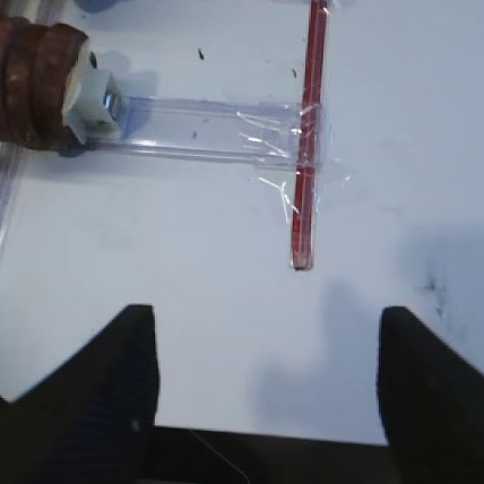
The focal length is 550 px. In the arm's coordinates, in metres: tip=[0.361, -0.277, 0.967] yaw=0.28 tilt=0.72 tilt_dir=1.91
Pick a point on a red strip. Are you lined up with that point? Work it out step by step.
Red strip: at (304, 201)
Going straight down, the gripper lands at: (282, 373)
Error right in the image ~ 0.012 m
Error up in the image ~ 0.089 m
Image right, in the arm's axes = (cos(yaw), sin(yaw)) = (cos(0.28), sin(0.28)) = (0.961, 0.276)
Image up, in the arm's axes = (-sin(yaw), cos(yaw)) = (-0.276, 0.961)
Move = error right * image right + error up * image up = 0.012 * (0.961, 0.276) + 0.089 * (-0.276, 0.961) = (-0.013, 0.089) m
New position = tip + move = (0.361, -0.277) + (-0.013, 0.089) = (0.348, -0.188) m
Length of the move = sqrt((-0.013)**2 + 0.089**2) = 0.090 m
Lined up (within 0.02 m)? 0.090 >= 0.02, so no
